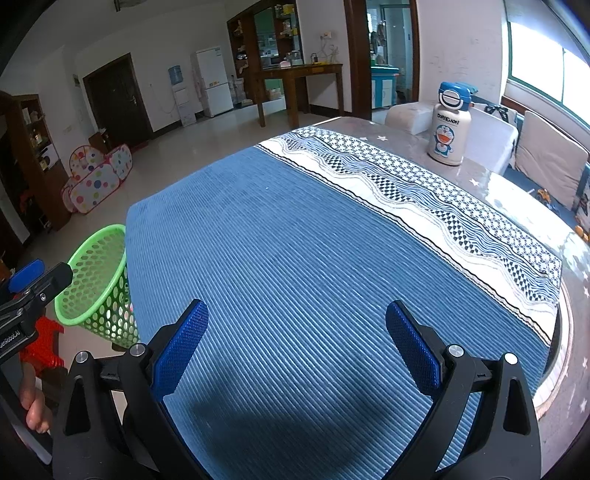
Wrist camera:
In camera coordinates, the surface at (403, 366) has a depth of 0.5 feet.
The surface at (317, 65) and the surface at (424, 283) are 8.2 feet apart.
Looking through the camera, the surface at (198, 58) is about 9.3 feet away.
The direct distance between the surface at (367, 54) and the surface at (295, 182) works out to 8.6 feet.
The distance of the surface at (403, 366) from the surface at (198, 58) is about 15.3 feet.
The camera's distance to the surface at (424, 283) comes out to 0.7 feet.
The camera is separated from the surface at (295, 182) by 1.2 feet.
